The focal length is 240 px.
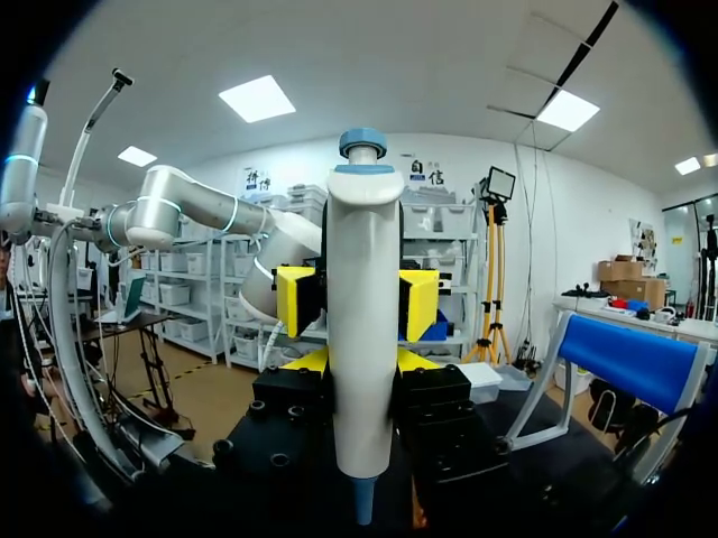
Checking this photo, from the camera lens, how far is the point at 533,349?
2044mm

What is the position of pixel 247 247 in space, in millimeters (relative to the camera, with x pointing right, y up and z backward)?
(-1329, 169, -2474)

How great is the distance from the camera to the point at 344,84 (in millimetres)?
1620

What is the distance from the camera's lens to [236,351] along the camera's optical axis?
86.46 inches

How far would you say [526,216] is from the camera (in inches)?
85.80

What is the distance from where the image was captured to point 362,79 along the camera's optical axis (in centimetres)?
154.9

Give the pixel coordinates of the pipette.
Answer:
(361, 325)

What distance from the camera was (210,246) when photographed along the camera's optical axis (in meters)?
2.062

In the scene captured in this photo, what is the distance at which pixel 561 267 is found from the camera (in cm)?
209.3

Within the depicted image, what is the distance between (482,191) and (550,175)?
1.704 meters

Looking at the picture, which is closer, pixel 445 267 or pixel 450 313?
pixel 445 267

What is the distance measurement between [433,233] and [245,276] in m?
1.756

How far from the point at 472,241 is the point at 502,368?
1.564m

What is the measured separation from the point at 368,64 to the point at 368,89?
12.67 inches

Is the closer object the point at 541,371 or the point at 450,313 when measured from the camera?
the point at 541,371

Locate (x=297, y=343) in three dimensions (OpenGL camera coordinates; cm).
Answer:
(-64.4, -79.8, -215.5)

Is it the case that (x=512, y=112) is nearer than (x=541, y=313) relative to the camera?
Yes

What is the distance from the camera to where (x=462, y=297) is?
2194 mm
